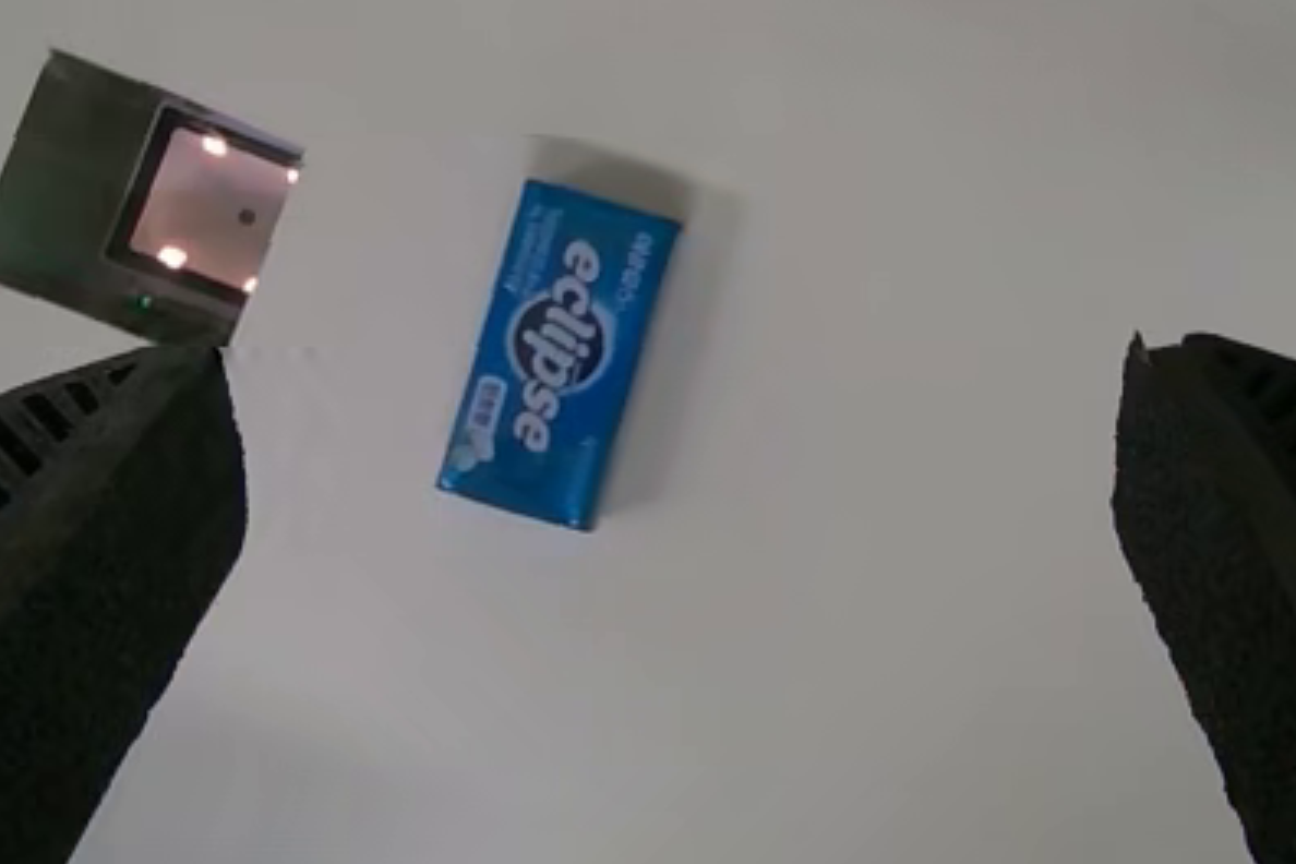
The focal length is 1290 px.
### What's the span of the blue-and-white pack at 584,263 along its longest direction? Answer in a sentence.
I'd say 75 mm.

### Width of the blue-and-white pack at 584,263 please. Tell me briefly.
Approximately 36 mm.

